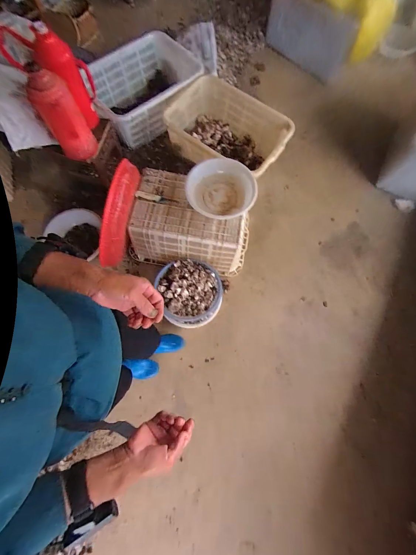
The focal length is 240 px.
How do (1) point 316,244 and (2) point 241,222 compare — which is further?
(1) point 316,244

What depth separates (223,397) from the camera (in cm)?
111.6

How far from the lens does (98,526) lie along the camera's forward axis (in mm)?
349

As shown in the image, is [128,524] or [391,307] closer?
[128,524]

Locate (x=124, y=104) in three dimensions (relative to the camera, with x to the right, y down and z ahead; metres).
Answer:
(-0.526, -1.091, 1.533)

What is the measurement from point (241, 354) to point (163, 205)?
2.621 ft

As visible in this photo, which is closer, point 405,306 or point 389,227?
point 405,306

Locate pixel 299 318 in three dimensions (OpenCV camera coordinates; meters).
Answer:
(0.478, 0.212, 1.263)

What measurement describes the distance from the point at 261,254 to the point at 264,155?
2.101ft

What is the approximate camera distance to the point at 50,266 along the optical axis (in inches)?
14.21

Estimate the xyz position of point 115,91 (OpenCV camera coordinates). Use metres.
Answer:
(-0.569, -1.139, 1.487)

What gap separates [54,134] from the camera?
1086mm

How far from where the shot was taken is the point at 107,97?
1523 mm

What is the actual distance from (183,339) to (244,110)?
135.0 cm

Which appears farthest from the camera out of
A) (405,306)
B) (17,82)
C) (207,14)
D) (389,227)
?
(207,14)

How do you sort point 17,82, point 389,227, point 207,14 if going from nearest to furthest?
point 17,82 → point 389,227 → point 207,14

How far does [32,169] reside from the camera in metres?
1.444

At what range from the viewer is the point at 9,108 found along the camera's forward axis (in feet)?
3.235

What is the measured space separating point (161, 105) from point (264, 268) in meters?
1.055

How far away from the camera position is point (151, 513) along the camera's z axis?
3.354ft

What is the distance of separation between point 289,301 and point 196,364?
57.0cm

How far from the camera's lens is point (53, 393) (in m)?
0.286

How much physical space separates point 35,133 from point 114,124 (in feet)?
1.303
